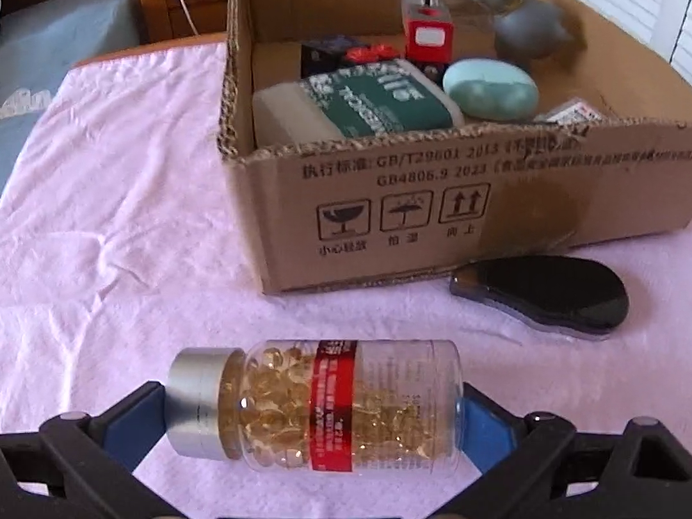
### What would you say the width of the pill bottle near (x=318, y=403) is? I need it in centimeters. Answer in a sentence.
Measured across, the pill bottle near (x=318, y=403) comes to 3.8 centimeters.

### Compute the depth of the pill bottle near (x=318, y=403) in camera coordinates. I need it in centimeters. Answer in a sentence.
Seen from the camera, the pill bottle near (x=318, y=403) lies at a depth of 12.5 centimeters.

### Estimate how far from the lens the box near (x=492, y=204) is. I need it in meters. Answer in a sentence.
The box near (x=492, y=204) is at a depth of 0.177 meters.

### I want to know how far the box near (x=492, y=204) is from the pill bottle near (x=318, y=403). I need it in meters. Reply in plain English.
Straight-line distance, the box near (x=492, y=204) to the pill bottle near (x=318, y=403): 0.107 meters.

